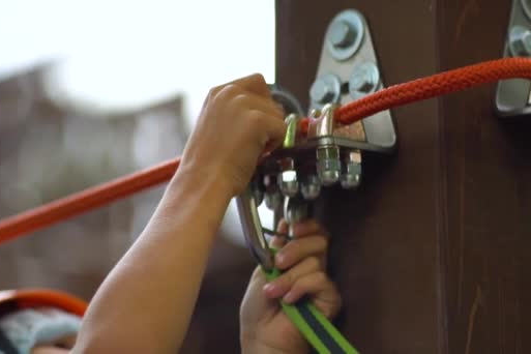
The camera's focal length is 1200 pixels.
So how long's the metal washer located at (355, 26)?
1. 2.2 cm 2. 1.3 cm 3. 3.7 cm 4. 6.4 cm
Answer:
3
